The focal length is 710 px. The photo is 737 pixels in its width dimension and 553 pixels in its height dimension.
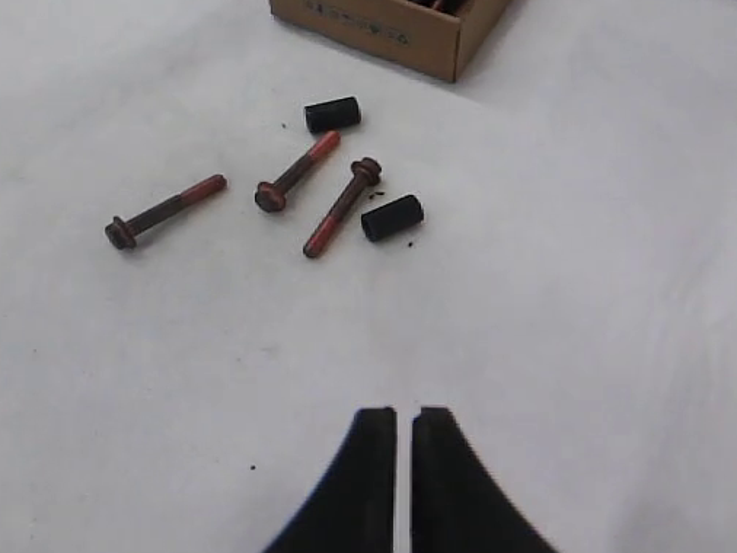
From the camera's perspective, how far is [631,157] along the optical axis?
17.77 inches

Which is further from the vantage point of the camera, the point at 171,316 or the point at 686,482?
the point at 171,316

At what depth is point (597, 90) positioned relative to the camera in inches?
19.06

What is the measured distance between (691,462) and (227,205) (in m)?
0.29

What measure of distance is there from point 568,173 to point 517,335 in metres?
0.12

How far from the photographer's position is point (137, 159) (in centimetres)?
45.8

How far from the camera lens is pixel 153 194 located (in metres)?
0.44

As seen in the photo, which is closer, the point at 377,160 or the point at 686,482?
the point at 686,482

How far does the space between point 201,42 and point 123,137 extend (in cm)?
10.0

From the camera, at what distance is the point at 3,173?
454 mm

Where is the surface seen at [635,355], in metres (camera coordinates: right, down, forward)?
(0.144, 0.043, 0.378)

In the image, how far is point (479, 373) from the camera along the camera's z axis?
1.229 feet

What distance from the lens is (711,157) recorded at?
17.68 inches

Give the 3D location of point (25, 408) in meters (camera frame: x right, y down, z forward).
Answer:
(-0.172, 0.066, 0.373)

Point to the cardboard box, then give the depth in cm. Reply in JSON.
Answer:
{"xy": [360, 19], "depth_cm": 48.6}

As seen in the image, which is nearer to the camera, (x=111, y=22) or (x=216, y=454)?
(x=216, y=454)

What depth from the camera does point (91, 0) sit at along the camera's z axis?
54.2 cm

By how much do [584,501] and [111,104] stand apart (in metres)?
0.38
